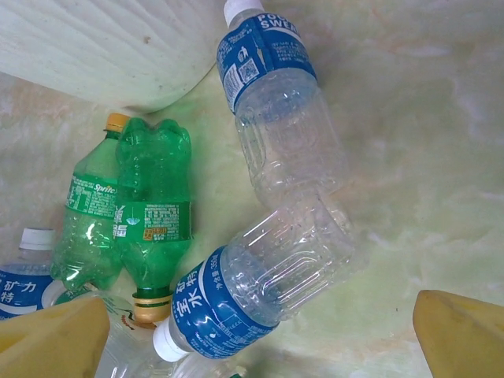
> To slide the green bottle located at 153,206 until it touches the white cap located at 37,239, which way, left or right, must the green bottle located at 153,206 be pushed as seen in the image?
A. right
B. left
B
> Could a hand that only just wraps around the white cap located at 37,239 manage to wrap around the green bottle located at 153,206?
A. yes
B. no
B
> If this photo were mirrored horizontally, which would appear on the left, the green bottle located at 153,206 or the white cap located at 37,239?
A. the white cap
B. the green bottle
B
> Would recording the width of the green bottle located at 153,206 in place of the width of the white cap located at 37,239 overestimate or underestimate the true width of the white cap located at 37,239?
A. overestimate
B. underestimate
A
